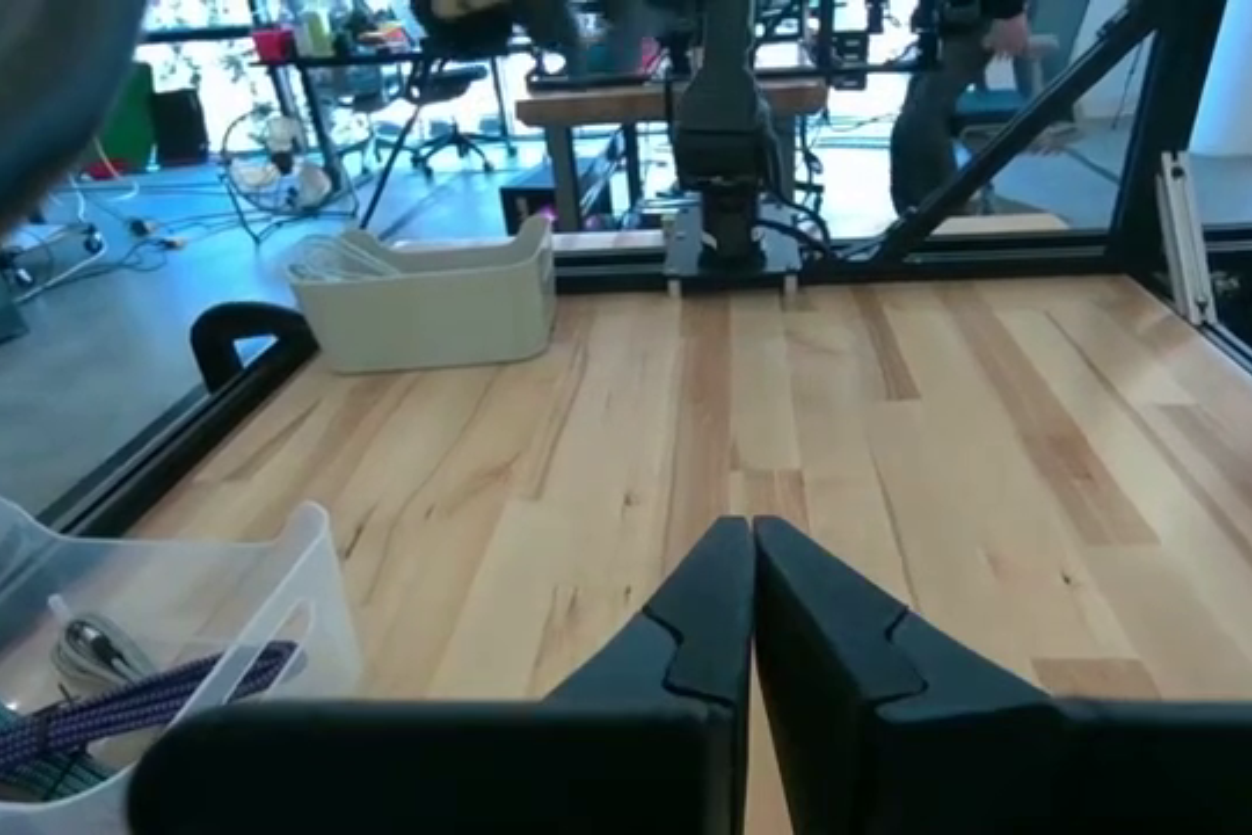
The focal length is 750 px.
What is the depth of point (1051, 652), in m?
0.33
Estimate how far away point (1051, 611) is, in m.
0.35
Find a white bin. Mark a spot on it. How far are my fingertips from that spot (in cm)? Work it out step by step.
Where the fingertips would meet: at (754, 557), depth: about 11.0 cm
White bin: at (409, 309), depth: about 57.6 cm
Forward = object depth - fingertip depth = 57.6 - 11.0 = 46.6 cm
Right of the fingertips: about -22.2 cm
Down from the fingertips: about -10.8 cm
Distance = sqrt(forward^2 + right^2 + down^2) = sqrt(46.6^2 + (-22.2)^2 + (-10.8)^2) = 52.7 cm
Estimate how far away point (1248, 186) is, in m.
3.08
